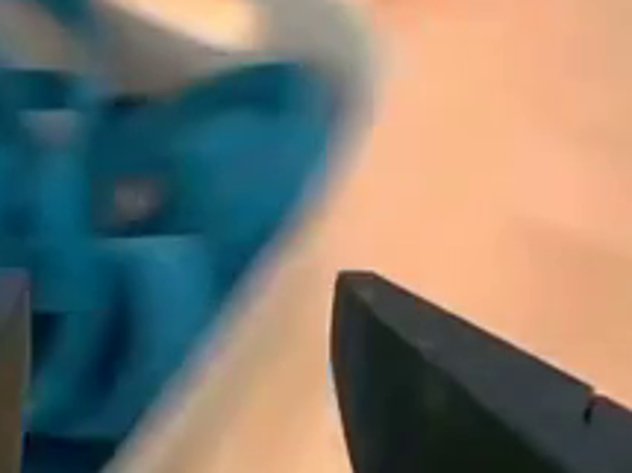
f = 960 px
camera range to the point at 263,280 ... 20.1 centimetres
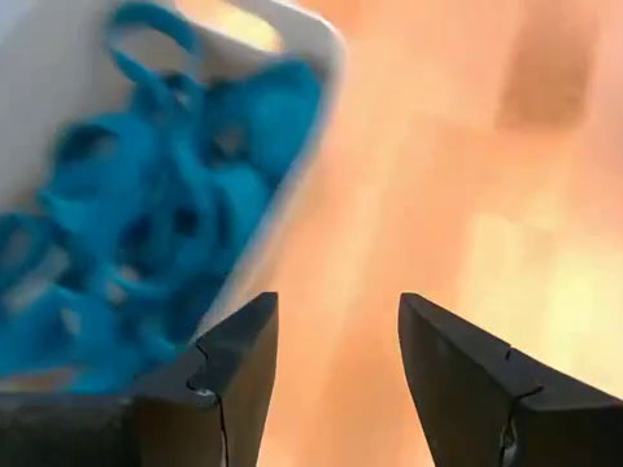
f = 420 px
camera range to the point at 418,139 ... 23.9 centimetres
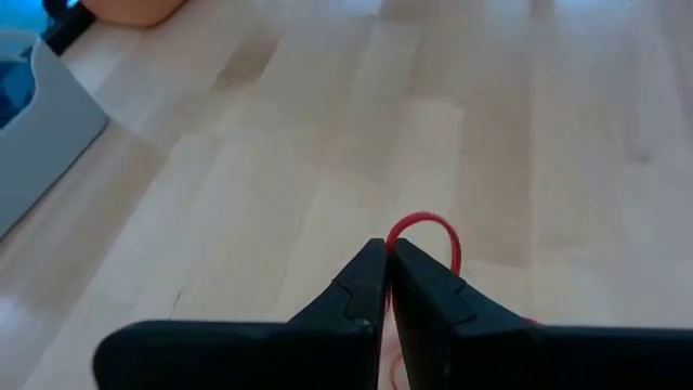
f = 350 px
camera range to the point at 578,239 ... 19.7 centimetres
